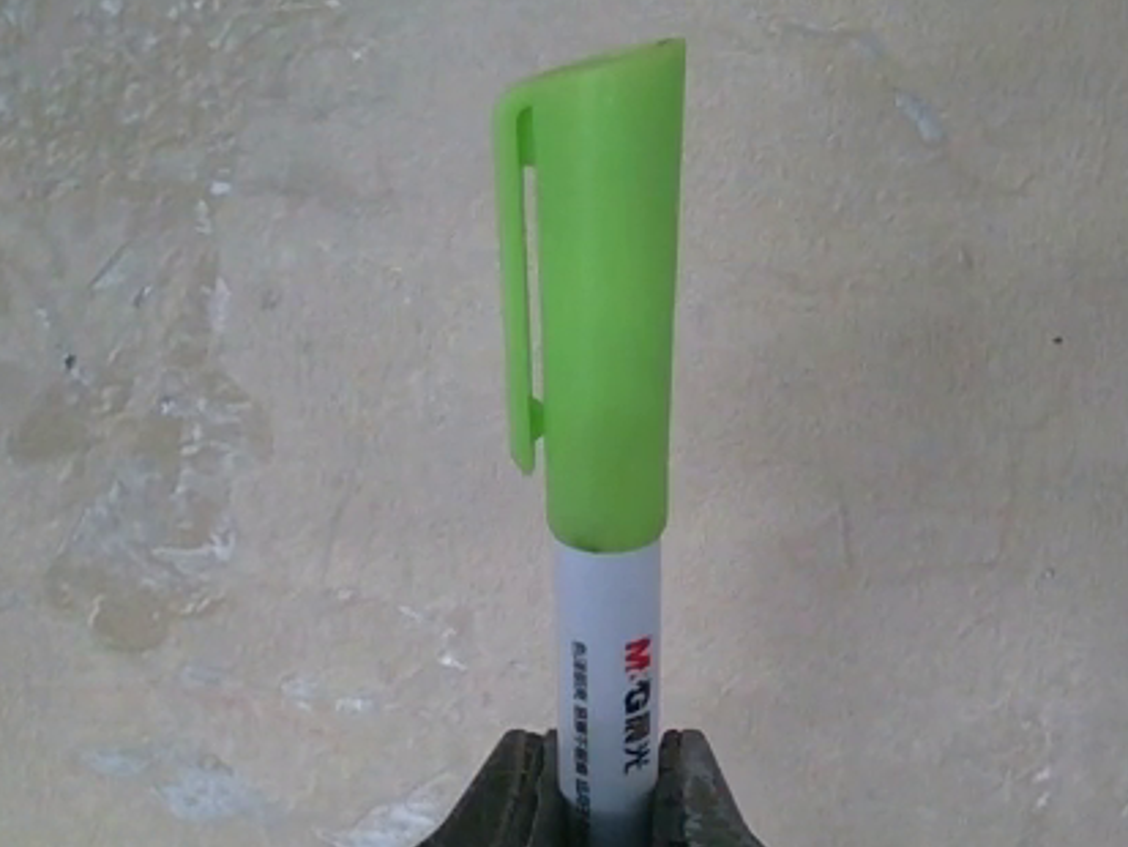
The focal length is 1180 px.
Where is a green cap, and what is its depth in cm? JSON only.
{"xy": [588, 121], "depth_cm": 8.6}
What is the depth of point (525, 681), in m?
0.216
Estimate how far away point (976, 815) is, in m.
0.218
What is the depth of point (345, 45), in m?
0.187
